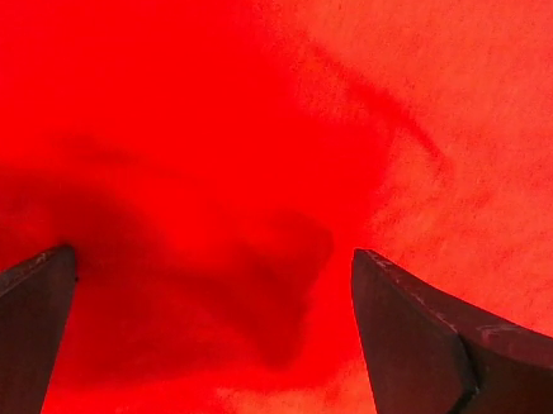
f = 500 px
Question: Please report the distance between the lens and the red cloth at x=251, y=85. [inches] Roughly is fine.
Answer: 5 in

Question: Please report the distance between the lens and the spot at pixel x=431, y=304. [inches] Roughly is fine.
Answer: 4 in

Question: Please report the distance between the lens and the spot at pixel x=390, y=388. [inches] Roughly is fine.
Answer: 5 in

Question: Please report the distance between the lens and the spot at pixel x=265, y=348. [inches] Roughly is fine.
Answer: 7 in

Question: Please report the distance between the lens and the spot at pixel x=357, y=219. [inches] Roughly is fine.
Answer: 6 in

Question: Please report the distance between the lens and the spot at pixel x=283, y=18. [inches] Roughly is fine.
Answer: 5 in

